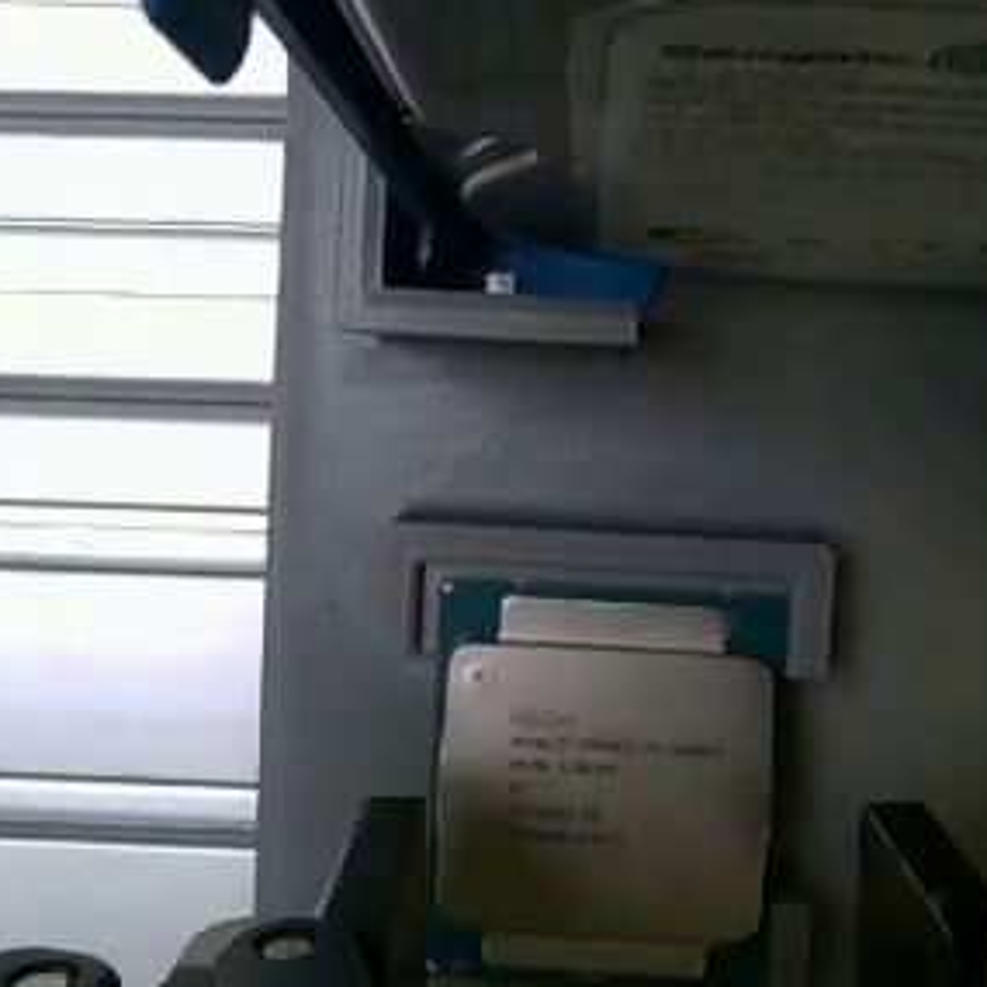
Q: Compared to the grey holder at (812, 604), does the cpu lie to the left or the right in this wrist-camera image?
A: left
Q: Which way in the image, up or down, should the robot move the grey holder at (812, 604) to put it at the cpu?
A: down
Q: Is the cpu narrow enough to grasp if the fingers open to 0.056 m?
A: yes
